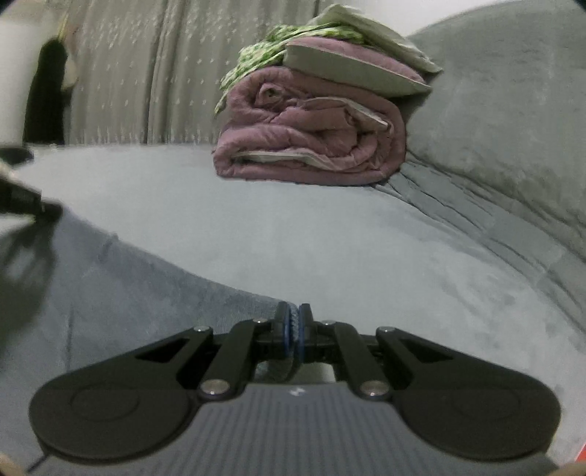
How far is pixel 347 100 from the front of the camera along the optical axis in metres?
0.611

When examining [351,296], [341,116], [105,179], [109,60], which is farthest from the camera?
[109,60]

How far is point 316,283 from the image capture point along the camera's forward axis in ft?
0.818

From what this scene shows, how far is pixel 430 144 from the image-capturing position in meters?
0.573

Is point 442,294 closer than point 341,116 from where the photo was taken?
Yes

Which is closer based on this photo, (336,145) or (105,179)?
(105,179)

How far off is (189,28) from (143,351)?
2278 mm

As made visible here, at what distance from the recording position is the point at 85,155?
2.426ft

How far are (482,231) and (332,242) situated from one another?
0.275 meters

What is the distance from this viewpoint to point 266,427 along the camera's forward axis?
0.140 ft

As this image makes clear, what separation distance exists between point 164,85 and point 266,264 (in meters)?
2.048

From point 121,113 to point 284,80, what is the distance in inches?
70.61

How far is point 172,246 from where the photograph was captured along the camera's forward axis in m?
0.274

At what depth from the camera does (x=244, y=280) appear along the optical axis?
23.8cm

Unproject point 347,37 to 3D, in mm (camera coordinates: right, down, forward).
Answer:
(133, -522, 538)

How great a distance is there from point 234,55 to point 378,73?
1617 millimetres

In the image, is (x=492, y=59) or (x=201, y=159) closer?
(x=492, y=59)

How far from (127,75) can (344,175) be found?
1993 mm

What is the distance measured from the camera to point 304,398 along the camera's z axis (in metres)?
0.052

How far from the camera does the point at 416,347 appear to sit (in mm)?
75

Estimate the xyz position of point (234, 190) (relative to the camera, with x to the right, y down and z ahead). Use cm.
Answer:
(-12.0, -10.0, 51.2)

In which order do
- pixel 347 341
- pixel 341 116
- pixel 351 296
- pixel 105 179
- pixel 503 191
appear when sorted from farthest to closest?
pixel 341 116 > pixel 105 179 > pixel 503 191 > pixel 351 296 > pixel 347 341

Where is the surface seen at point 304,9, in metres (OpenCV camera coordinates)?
(0.066, -1.860, 1.569)
